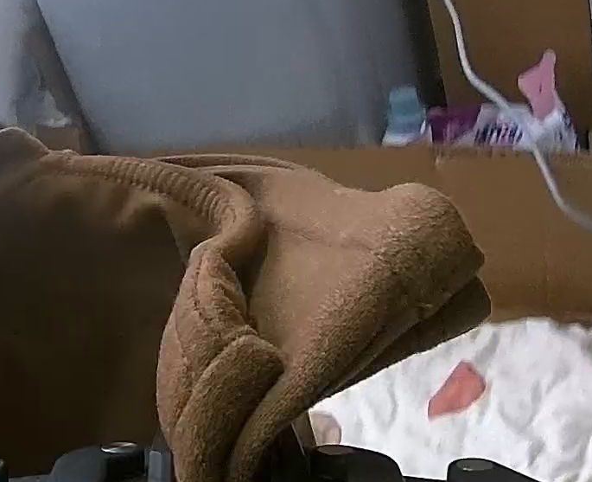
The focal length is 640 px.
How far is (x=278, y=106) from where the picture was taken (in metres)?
0.872

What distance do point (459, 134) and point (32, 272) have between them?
0.668 metres

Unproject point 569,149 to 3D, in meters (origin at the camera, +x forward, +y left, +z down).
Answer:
(0.720, -0.329, -0.111)

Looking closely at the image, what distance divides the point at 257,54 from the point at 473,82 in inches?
14.10

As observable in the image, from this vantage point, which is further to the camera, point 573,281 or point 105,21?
point 105,21

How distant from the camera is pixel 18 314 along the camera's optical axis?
0.191 metres

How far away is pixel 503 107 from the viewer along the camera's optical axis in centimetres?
74.4

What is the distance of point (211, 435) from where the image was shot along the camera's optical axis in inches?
4.12

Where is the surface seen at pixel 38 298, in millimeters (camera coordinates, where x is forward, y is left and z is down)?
(189, 80, 18)

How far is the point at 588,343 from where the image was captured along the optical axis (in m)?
0.691

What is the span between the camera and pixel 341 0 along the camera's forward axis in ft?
2.644

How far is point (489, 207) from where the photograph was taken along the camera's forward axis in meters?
0.739

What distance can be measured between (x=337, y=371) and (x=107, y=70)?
93.2 cm

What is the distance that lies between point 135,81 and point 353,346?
90.0 cm

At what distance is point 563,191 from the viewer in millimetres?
674

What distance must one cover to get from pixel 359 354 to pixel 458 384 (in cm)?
65.6

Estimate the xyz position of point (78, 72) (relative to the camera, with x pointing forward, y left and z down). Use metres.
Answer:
(0.975, 0.346, -0.276)

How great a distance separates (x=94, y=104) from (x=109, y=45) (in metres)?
0.121

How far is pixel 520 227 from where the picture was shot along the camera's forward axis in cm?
73.2
